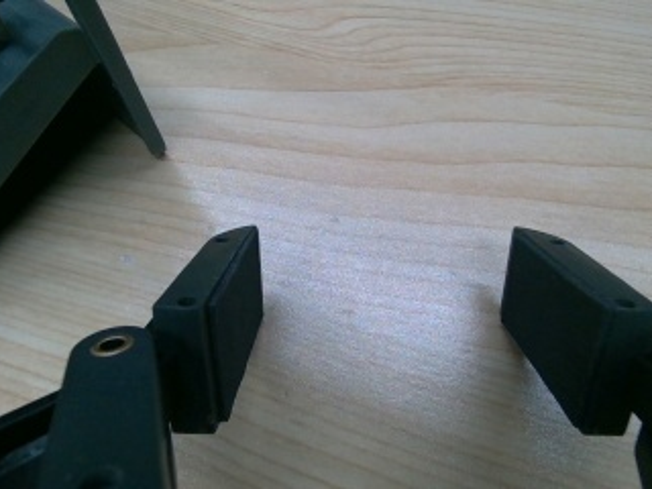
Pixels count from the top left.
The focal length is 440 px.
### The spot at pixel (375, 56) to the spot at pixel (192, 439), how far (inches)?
Just about 5.0 inches.

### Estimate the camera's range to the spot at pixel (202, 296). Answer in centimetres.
6.5 centimetres from the camera.

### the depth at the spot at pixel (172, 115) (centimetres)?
I'd estimate 13.9 centimetres.

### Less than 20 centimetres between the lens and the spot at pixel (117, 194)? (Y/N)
Y

